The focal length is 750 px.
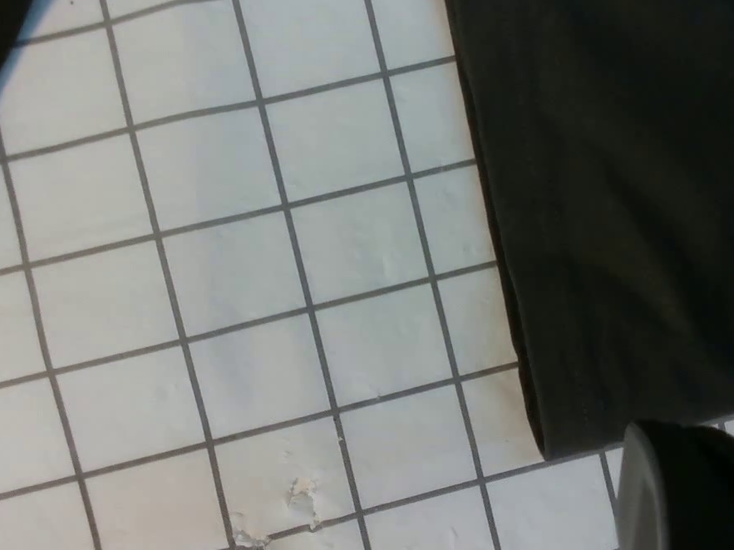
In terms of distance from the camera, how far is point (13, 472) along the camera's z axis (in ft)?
0.89

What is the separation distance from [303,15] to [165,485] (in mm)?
174

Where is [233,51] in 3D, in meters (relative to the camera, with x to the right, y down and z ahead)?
(-0.046, -0.078, 0.265)

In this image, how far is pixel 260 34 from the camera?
0.873 ft

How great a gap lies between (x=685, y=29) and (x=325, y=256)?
155mm

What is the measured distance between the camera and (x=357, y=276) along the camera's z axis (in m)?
0.27

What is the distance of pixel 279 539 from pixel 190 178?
0.436 feet

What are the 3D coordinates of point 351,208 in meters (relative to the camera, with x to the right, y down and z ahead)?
(-0.006, -0.024, 0.270)

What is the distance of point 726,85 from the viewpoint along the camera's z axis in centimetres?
27.3

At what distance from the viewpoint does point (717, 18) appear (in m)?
0.27

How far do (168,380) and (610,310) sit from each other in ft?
0.53

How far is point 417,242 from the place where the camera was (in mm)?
271

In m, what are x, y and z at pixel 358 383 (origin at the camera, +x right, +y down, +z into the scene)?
(-0.003, 0.039, 0.272)

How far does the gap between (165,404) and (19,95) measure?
0.390 feet

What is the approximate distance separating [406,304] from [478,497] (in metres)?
0.08

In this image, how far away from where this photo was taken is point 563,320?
0.27 meters

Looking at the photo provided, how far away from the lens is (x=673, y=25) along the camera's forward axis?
272 mm

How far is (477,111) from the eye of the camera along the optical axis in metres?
0.27
